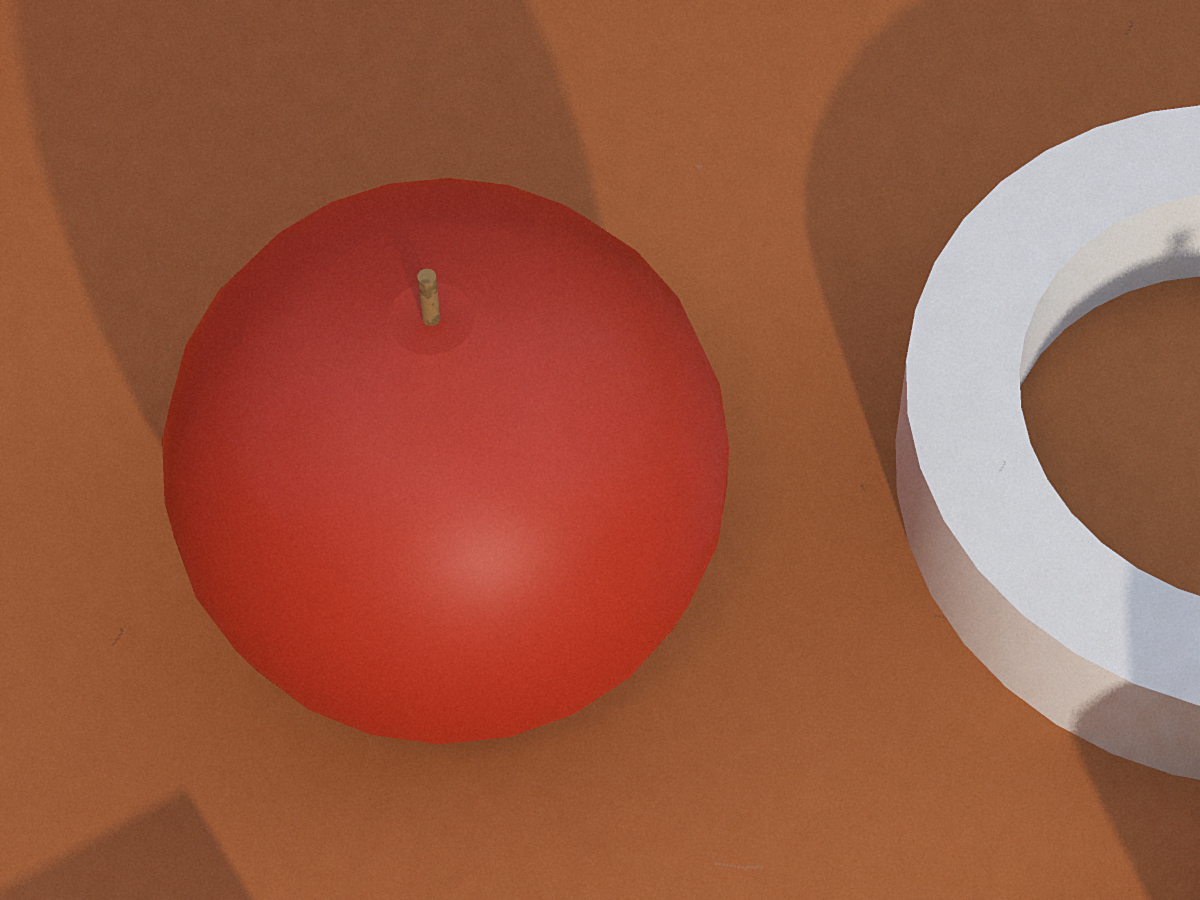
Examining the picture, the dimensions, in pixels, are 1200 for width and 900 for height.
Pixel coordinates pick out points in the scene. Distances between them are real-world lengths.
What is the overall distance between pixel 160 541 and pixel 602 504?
0.329 ft

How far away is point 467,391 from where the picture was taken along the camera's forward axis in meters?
0.418

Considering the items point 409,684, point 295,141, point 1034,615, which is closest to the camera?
point 409,684

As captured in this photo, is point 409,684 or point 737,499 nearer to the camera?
point 409,684

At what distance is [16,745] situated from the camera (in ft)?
1.557

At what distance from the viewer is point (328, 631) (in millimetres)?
424

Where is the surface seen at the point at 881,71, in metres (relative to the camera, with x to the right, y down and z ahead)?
(0.049, -0.066, 0.539)

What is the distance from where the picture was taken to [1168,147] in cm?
50.0

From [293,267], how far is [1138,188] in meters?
0.144

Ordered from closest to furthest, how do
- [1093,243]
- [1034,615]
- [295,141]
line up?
[1034,615]
[1093,243]
[295,141]

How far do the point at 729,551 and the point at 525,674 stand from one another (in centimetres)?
7.0

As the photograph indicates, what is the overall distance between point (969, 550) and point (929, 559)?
0.019 meters

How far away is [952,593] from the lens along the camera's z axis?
0.476m

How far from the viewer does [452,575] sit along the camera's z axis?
417mm

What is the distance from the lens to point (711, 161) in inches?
20.84

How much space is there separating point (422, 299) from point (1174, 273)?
0.154m

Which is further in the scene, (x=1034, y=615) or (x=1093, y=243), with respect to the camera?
(x=1093, y=243)

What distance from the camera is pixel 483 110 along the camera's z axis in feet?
1.757

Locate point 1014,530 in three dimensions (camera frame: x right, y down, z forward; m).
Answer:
(0.062, 0.012, 0.464)

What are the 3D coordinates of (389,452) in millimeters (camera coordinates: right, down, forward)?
(-28, 0, 416)

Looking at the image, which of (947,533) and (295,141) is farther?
(295,141)

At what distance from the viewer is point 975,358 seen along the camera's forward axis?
0.480 meters

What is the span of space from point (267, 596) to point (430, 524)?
0.028 meters
